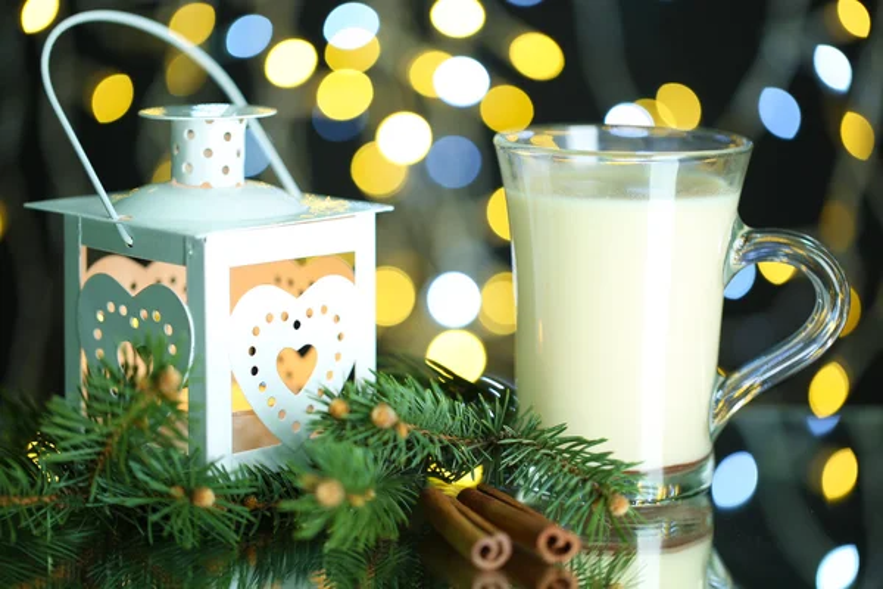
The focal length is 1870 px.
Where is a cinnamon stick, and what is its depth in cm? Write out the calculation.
Position in the image: (523, 523)
Endpoints: (464, 489), (576, 554)
Size in the image = √((576 - 464)² + (554 - 489)²) = 129 px
Physical size ≈ 3.7 cm
Distance from the camera = focal length × physical size / size in the image = 1870 × 3.7 / 129 = 53.6 cm
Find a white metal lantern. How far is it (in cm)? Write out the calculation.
Position in the image: (220, 276)
Endpoints: (61, 24), (308, 417)
Size in the image = √((308 - 61)² + (417 - 24)²) = 464 px
Physical size ≈ 14.3 cm
Distance from the camera = focal length × physical size / size in the image = 1870 × 14.3 / 464 = 57.6 cm
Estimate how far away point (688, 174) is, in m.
0.57
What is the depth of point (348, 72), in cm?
74.8
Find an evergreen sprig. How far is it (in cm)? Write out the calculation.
Position in the image: (484, 445)
Endpoints: (320, 398), (632, 492)
Size in the image = √((632 - 320)² + (492 - 398)²) = 326 px
Physical size ≈ 9.9 cm
Distance from the camera = focal length × physical size / size in the image = 1870 × 9.9 / 326 = 56.8 cm
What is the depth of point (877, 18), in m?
0.75
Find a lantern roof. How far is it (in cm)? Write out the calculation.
Position in the image: (209, 181)
Endpoints: (27, 205), (389, 208)
Size in the image = √((389 - 27)² + (208 - 205)²) = 362 px
Physical size ≈ 11.1 cm
Distance from the camera = focal length × physical size / size in the image = 1870 × 11.1 / 362 = 57.3 cm
